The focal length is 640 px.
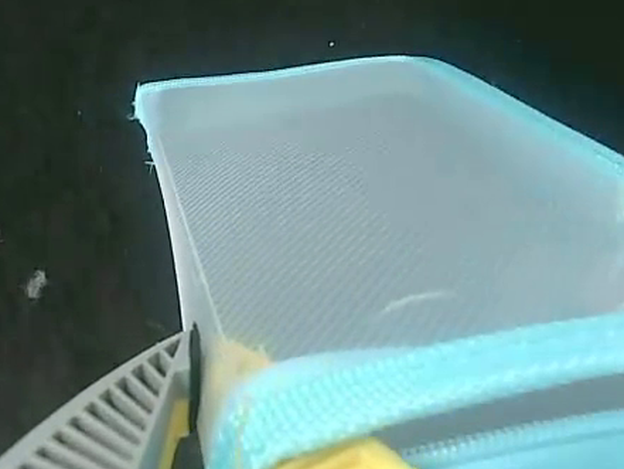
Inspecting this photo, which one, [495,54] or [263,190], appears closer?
[263,190]

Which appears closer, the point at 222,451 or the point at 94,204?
the point at 222,451

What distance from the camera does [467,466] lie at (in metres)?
0.105

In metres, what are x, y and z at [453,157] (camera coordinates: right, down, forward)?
(0.049, -0.026, 0.227)

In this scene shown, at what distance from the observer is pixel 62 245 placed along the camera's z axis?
0.273 meters

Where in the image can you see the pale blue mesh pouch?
[389, 216]

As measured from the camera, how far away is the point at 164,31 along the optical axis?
10.93 inches

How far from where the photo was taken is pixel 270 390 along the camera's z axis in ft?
0.333

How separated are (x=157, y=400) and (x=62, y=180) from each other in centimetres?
18.9

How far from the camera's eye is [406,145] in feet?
0.768

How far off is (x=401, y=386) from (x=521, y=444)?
22 mm

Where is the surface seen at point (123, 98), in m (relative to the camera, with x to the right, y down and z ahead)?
(-0.082, -0.059, 0.276)

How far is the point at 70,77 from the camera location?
0.272m

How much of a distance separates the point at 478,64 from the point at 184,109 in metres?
0.139

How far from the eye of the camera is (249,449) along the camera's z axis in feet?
0.310

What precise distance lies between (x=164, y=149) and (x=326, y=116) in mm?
62

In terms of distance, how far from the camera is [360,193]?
0.217 metres

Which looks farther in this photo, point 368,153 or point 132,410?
point 368,153
